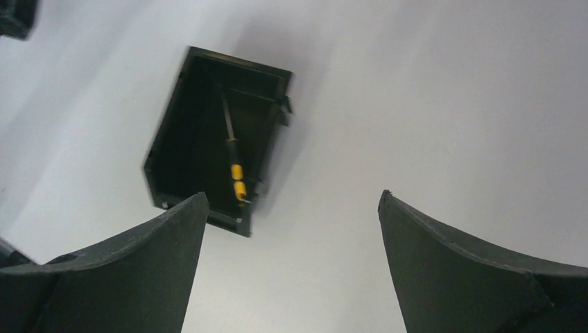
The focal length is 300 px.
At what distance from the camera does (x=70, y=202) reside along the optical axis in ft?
1.226

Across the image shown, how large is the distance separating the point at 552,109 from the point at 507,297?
1.398 feet

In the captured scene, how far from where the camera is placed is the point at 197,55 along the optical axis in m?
0.315

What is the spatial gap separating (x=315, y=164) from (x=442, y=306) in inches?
11.28

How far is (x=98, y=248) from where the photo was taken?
84 millimetres

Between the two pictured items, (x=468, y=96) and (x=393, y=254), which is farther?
(x=468, y=96)

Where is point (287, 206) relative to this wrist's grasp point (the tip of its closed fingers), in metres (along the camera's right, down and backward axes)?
(-0.009, 0.031, -0.211)

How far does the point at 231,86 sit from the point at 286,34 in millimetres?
104

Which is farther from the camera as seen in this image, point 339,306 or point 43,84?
point 43,84

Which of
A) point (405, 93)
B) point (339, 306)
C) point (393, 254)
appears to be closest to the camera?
point (393, 254)

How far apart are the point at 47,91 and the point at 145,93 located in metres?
0.136

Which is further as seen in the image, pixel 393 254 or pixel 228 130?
pixel 228 130

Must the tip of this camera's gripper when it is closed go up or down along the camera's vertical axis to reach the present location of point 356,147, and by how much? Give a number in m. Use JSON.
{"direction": "up", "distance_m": 0.041}

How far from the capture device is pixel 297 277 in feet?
1.150

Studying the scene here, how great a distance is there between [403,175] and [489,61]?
0.613ft

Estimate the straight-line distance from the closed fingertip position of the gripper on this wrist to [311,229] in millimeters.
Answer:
217

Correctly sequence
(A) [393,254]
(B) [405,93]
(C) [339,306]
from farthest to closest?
(B) [405,93] > (C) [339,306] > (A) [393,254]

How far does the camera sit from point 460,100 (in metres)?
0.373

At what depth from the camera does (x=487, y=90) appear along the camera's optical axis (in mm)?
374

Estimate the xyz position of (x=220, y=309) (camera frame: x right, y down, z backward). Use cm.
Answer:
(-8.9, 16.7, -34.8)

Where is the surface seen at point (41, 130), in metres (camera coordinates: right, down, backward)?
(-0.334, -0.048, -0.388)

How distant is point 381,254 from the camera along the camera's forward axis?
1.154 ft

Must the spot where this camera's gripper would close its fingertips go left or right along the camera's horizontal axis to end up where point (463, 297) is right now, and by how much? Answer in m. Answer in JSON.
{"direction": "right", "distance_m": 0.044}

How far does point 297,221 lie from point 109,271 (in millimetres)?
295

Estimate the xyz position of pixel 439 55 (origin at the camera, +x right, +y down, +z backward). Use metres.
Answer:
(0.184, -0.142, -0.382)

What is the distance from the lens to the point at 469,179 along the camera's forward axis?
1.180 ft

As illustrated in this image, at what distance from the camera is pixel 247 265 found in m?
0.353
